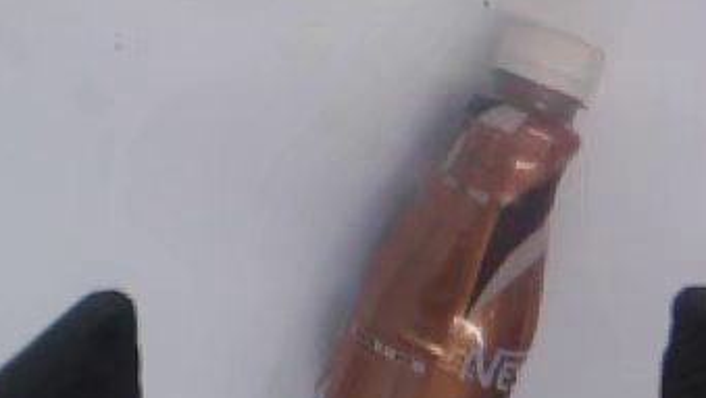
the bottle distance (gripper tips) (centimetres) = 18
